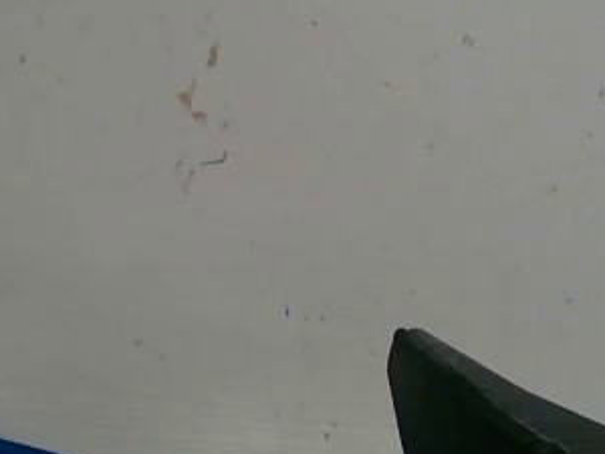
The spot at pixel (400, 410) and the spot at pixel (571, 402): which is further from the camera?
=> the spot at pixel (571, 402)
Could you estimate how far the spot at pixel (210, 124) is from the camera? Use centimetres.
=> 43 centimeters
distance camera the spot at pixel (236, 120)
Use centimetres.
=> 44 centimeters
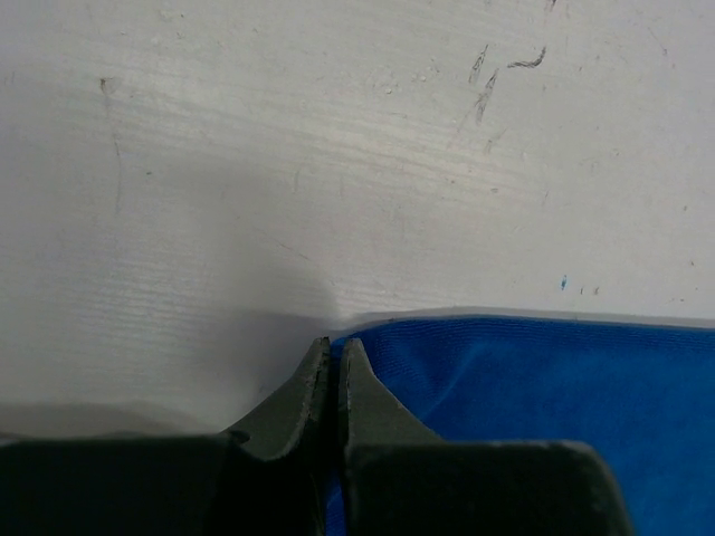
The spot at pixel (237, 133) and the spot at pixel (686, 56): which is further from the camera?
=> the spot at pixel (686, 56)
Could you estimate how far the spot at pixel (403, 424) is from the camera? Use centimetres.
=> 8 centimeters
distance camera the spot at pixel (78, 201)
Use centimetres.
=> 13 centimeters
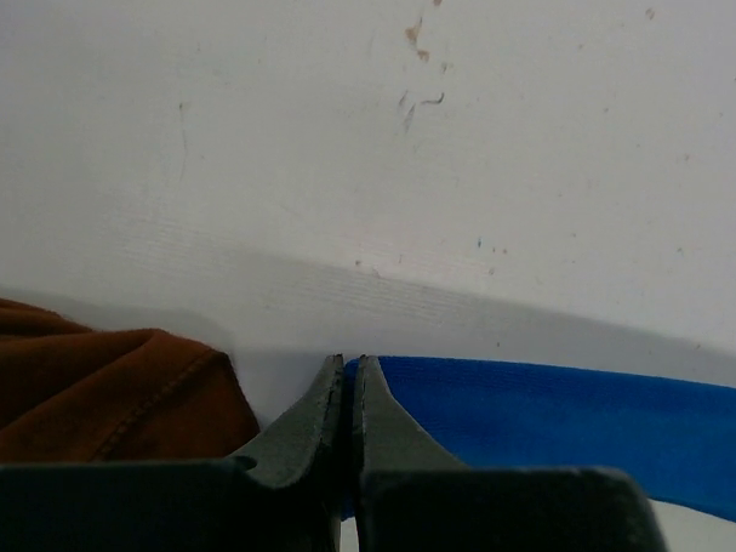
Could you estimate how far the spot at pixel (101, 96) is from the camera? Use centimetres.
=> 24 centimeters
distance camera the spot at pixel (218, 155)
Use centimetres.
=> 25 centimeters
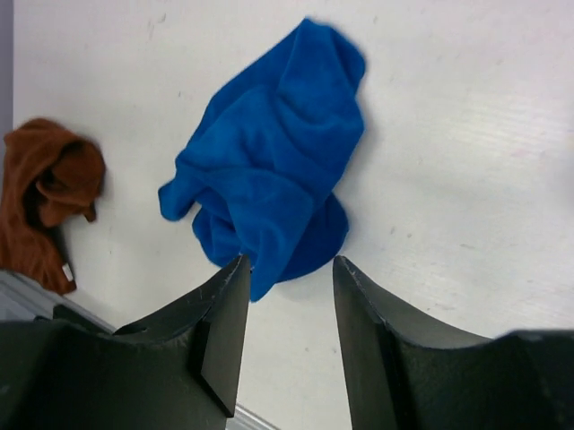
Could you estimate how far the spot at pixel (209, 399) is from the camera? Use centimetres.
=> 8 centimeters
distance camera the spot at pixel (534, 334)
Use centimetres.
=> 3 centimeters
